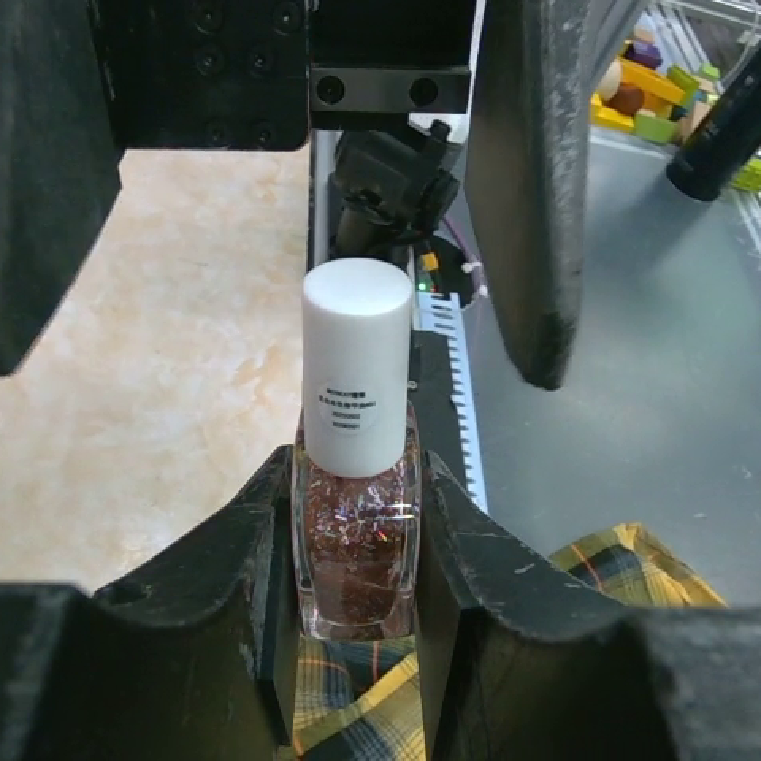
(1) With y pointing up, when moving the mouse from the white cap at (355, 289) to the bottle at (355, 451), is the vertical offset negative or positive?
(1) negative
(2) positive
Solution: 1
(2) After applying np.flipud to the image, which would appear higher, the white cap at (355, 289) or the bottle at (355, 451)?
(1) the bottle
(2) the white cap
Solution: 1
